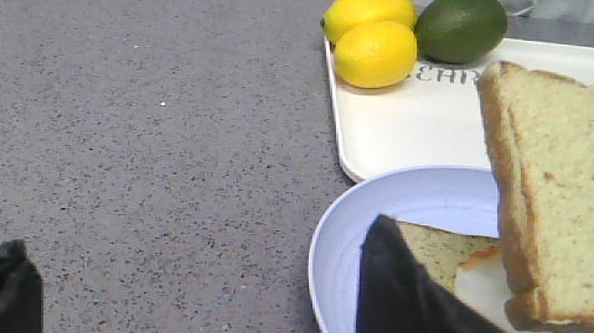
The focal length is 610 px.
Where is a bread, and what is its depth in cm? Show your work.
Position in the image: (547, 119)
Edges: (543, 72), (543, 328)
Apparent size = 328 - 72 = 256 px
Real size ≈ 8.9 cm
Depth = focal length · real size / apparent size = 610 · 8.9 / 256 = 21.2 cm
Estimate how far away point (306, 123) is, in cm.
48.6
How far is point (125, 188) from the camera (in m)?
0.404
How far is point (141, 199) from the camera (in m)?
0.396
